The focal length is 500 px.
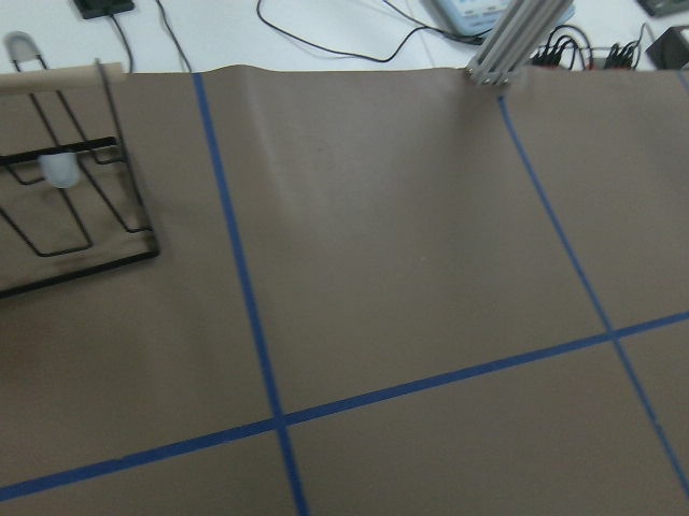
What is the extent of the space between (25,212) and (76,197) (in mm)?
46

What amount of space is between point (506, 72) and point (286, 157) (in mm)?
308

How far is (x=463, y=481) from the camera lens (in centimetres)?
44.8

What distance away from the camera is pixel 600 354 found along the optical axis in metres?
0.519

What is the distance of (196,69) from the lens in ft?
2.263

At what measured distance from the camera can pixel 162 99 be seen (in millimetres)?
543

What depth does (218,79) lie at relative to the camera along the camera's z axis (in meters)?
0.566

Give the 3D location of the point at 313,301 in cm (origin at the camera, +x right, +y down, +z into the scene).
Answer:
(-3.0, 4.1, 48.7)

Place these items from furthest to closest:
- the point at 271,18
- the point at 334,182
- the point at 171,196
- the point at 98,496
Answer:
the point at 271,18 → the point at 334,182 → the point at 171,196 → the point at 98,496

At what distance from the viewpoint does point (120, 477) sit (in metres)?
0.404

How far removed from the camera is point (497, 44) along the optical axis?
1.932 feet

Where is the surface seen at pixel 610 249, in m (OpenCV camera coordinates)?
(0.305, -0.012, 0.571)

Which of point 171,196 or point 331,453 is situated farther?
point 171,196

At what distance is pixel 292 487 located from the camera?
423 mm

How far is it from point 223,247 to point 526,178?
35.7 centimetres

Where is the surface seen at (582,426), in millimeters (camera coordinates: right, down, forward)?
(232, 162, 486)

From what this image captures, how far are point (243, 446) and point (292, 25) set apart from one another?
607 millimetres

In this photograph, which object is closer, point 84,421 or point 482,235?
point 84,421

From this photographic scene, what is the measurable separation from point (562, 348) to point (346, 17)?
58.2 centimetres

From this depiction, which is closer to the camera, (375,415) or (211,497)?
(211,497)

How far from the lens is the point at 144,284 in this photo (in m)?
0.465

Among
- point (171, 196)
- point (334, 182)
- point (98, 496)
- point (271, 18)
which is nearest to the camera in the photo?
point (98, 496)

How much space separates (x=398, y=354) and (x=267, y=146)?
261 mm
